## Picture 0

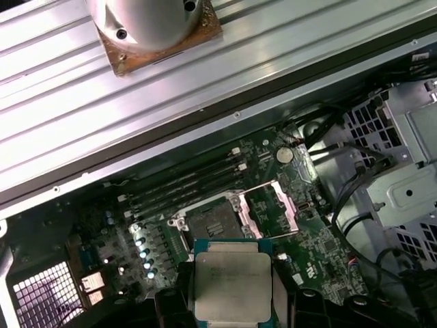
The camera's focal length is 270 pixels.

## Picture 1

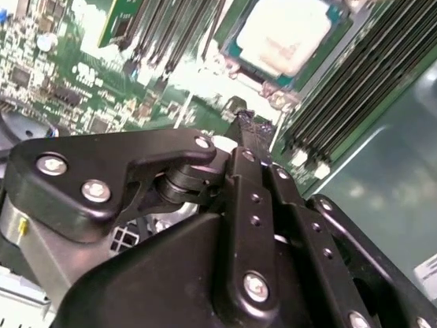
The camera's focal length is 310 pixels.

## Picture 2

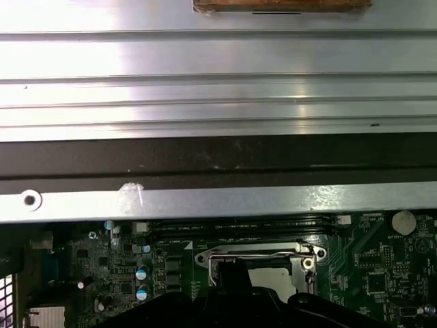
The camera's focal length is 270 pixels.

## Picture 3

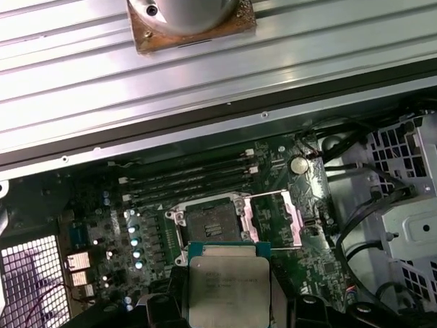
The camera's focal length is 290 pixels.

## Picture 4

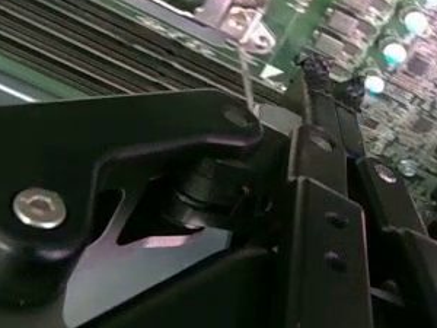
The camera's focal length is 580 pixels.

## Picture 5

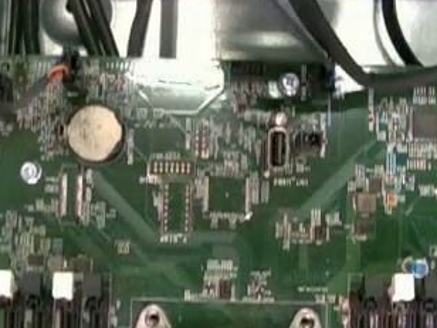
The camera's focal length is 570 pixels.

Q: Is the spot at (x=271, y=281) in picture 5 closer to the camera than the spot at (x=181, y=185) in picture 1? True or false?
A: False
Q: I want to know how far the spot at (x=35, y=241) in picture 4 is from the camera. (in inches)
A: Approx. 2.7 inches
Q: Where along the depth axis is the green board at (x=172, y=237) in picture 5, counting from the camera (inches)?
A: Approx. 8.0 inches
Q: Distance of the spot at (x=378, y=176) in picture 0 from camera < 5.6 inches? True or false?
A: False
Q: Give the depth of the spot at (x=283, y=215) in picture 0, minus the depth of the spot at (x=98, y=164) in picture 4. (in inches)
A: 9.7 inches
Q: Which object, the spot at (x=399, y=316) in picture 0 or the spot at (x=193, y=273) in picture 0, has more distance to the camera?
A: The spot at (x=193, y=273) in picture 0
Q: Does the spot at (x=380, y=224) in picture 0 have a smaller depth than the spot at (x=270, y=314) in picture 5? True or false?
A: False
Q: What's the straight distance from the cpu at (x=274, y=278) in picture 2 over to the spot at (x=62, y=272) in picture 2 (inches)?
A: Approx. 6.3 inches
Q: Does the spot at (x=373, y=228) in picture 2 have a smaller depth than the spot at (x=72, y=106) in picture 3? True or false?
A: True
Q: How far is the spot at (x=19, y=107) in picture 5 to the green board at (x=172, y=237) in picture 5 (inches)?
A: Approx. 2.8 inches
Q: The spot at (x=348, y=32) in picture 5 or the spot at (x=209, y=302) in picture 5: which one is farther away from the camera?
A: The spot at (x=348, y=32) in picture 5
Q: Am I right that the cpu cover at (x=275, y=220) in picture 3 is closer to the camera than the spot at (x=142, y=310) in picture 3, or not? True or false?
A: False
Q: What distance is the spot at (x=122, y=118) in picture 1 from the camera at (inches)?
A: Approx. 8.7 inches
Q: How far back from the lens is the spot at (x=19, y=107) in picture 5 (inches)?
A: Approx. 7.7 inches
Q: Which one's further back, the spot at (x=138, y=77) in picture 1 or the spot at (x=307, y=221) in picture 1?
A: The spot at (x=138, y=77) in picture 1
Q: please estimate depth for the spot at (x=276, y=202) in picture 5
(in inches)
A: Approx. 8.2 inches
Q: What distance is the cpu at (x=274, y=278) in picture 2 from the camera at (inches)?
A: Approx. 8.0 inches
